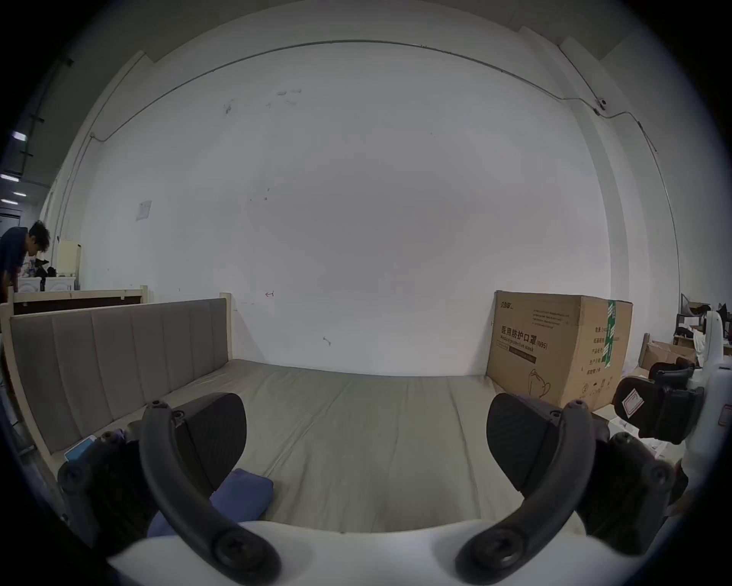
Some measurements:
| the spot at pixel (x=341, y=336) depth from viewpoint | 110.9 centimetres |
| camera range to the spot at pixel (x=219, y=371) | 89.2 centimetres |
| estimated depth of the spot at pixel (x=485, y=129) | 103.4 centimetres |
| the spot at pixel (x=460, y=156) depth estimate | 105.6 centimetres |
